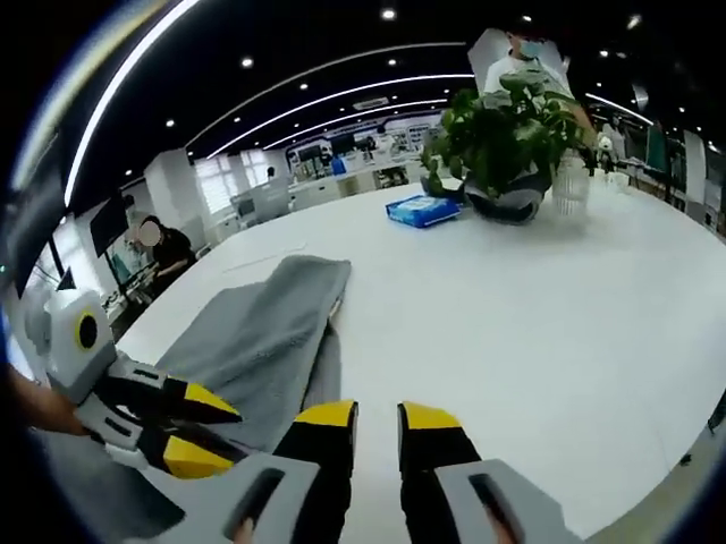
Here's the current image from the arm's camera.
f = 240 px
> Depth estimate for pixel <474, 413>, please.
About 5.8 inches.
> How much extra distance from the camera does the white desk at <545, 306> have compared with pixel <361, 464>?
About 2.9 inches.
